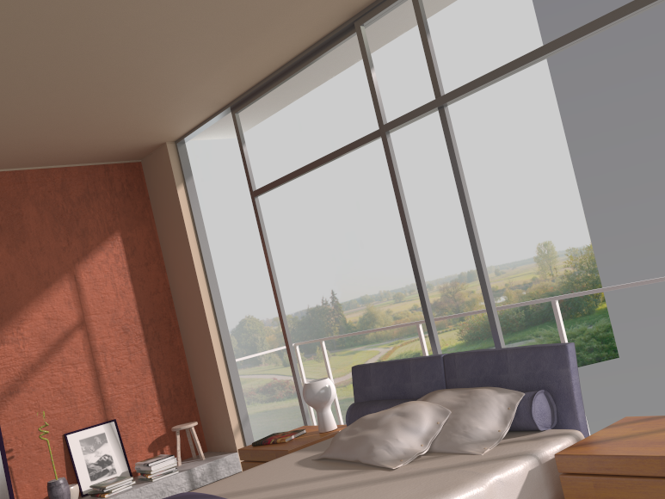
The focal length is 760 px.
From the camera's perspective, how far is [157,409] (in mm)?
7095

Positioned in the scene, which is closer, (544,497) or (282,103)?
(544,497)

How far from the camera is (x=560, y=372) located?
3.59m

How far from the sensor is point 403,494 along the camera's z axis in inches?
119

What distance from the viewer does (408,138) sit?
24.0m

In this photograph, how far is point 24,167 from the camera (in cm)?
681

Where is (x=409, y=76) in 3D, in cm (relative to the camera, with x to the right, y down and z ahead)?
(244, -545, 2415)

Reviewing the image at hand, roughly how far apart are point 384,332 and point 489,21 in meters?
10.3

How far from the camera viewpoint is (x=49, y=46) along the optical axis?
441 cm

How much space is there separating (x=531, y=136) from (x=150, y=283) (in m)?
18.8

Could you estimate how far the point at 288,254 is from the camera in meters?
24.0

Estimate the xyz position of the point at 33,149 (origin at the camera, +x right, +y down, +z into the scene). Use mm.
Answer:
(-2430, -811, 6329)

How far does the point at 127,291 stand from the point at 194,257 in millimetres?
743

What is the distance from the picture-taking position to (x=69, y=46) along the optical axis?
14.7ft

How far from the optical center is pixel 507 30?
24119 mm

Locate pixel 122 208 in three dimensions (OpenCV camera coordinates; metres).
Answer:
(-1.98, -0.38, 7.29)

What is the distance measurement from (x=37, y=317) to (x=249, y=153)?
17918 mm

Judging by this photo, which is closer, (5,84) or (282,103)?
(5,84)

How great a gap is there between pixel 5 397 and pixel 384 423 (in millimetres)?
3915

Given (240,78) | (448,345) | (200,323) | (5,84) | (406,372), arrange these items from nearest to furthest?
(406,372) < (5,84) < (240,78) < (200,323) < (448,345)

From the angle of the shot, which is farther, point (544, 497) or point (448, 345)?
point (448, 345)

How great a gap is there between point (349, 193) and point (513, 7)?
7.81 metres

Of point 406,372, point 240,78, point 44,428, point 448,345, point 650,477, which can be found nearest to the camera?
point 650,477
